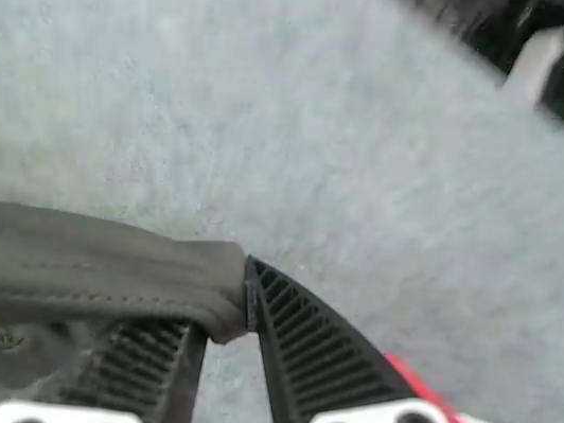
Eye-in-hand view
> What's the distance from my viewpoint to the spot at pixel x=106, y=154? I need it in centimeters.
28.0
> Find the distance between the spot at pixel x=235, y=395 and the camera. I need it in centimeters.
26.9
> Let me know the depth of the spot at pixel x=510, y=151. I need it in centimeters.
35.1
> ok so the spot at pixel x=321, y=17 and the spot at pixel x=21, y=76, which one is further away from the camera in this shot
spot at pixel x=321, y=17
> What is the Euclidean distance between the spot at pixel x=510, y=151 and the spot at pixel x=335, y=100? I need it in centimeters.
13.4
> Give me the direct distance from the spot at pixel x=543, y=238 to the spot at pixel x=321, y=17. I need it in centimeters.
21.7
